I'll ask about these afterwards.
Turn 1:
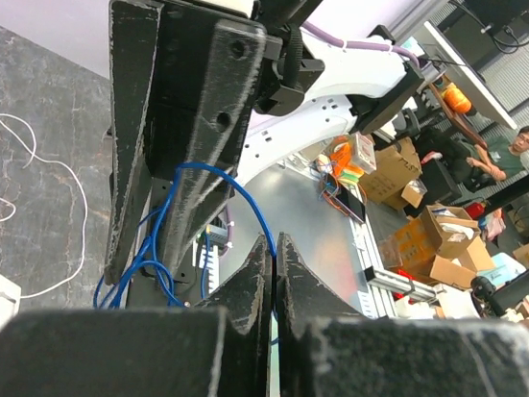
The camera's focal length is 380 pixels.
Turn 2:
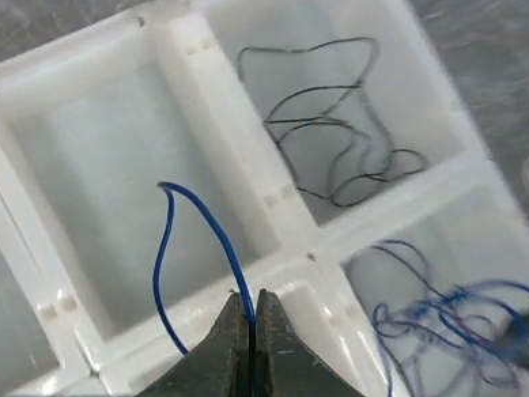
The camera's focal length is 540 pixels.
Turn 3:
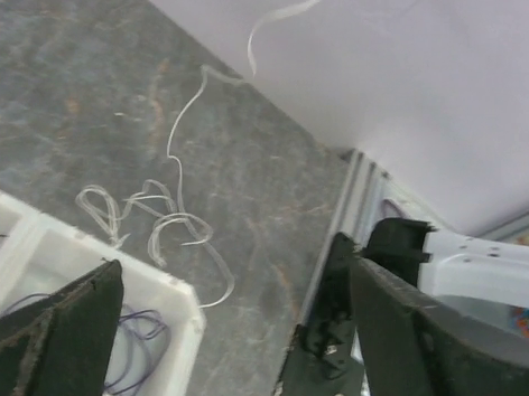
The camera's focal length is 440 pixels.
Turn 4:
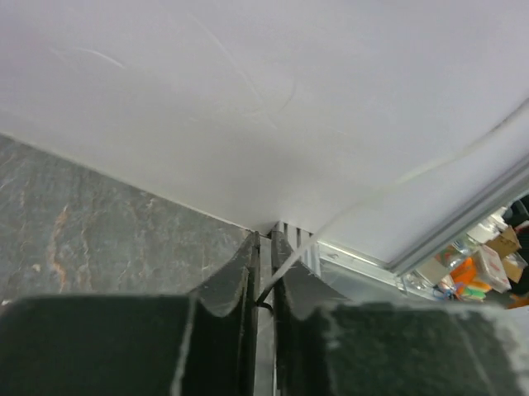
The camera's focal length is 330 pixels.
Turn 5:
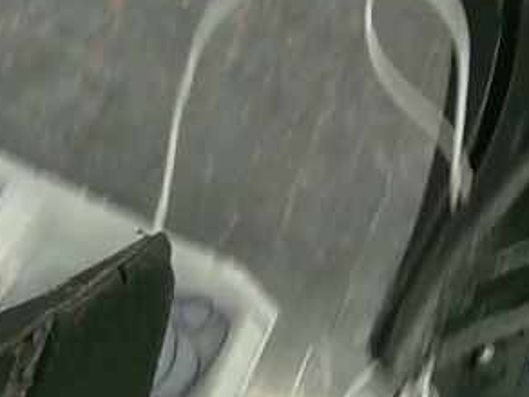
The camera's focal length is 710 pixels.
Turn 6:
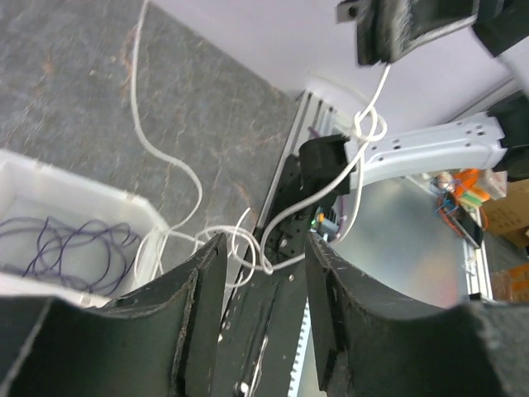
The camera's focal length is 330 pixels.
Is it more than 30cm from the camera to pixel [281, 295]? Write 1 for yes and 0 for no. 1
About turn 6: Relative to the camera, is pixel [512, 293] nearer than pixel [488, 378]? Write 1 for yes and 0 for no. 0
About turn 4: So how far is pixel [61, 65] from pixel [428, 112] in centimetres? about 53.6cm
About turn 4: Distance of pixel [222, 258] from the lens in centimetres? about 52.0cm
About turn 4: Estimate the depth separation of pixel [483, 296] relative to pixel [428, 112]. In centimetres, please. about 30.9cm
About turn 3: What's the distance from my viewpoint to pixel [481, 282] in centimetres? about 45.5cm
